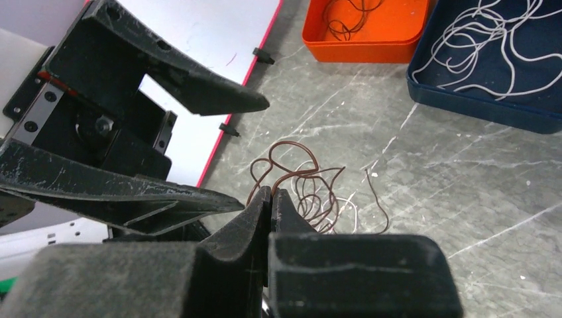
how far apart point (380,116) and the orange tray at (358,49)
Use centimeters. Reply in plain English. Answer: That's roughly 10.6 centimetres.
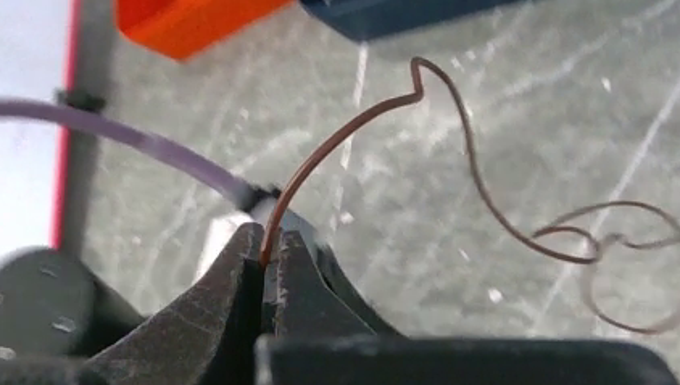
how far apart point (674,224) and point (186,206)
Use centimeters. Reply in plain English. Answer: That's roughly 34.6 centimetres.
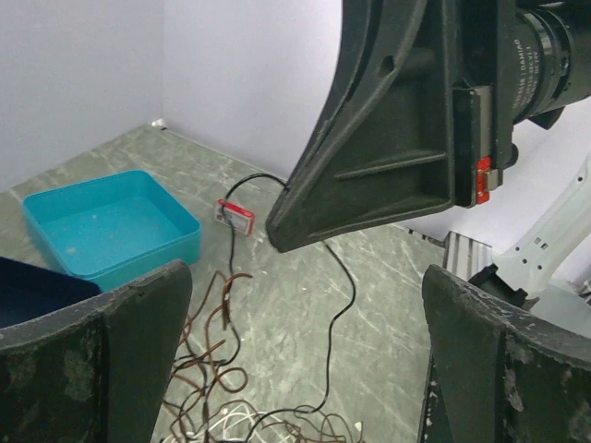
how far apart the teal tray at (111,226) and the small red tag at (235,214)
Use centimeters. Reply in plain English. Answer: That's roughly 19.3 centimetres.
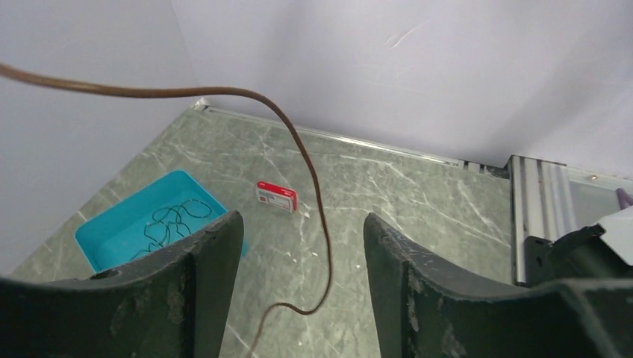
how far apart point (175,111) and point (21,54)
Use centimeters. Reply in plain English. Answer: That's roughly 30.6 centimetres.
